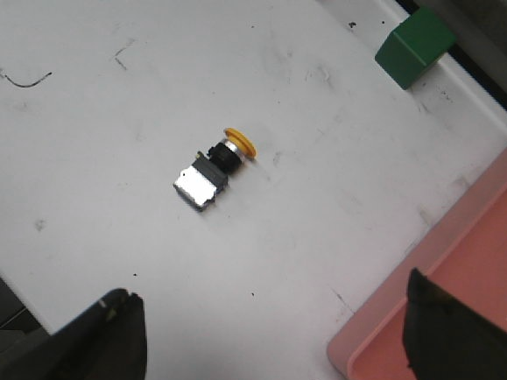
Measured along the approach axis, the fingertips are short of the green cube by 0.344 meters.
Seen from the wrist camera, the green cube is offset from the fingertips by 0.145 meters right.
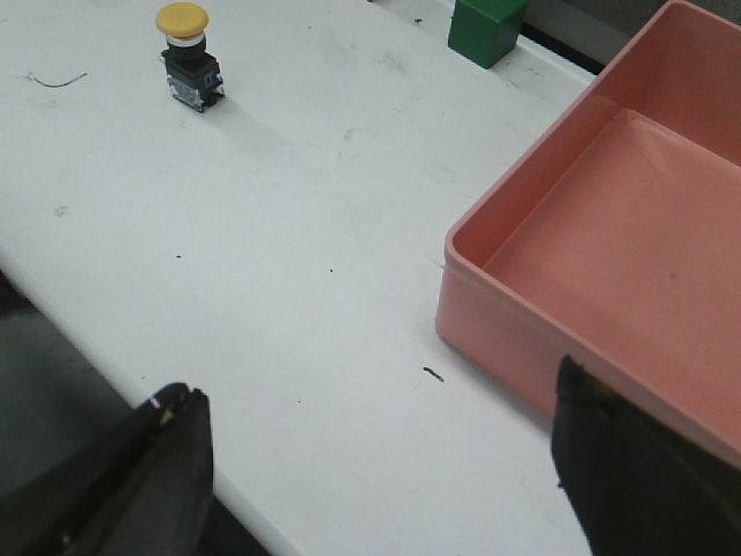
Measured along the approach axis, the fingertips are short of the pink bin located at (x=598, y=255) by 0.301 meters.
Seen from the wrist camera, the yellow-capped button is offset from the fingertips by 0.143 meters left.
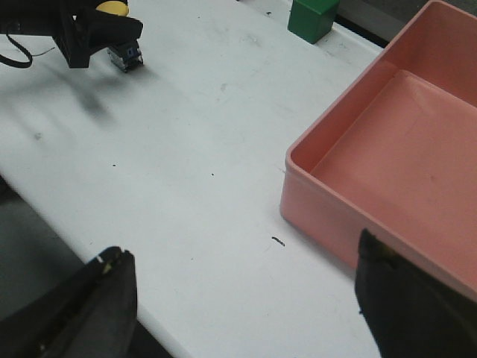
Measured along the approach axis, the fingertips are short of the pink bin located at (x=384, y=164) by 0.300 meters.
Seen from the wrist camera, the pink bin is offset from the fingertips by 0.165 meters right.
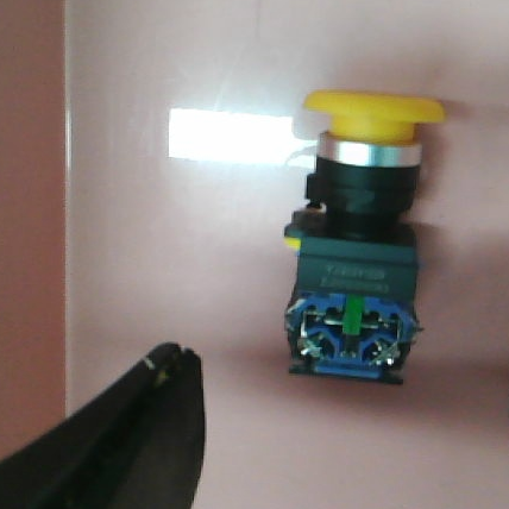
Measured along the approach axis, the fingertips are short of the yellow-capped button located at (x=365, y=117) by 0.048 meters.
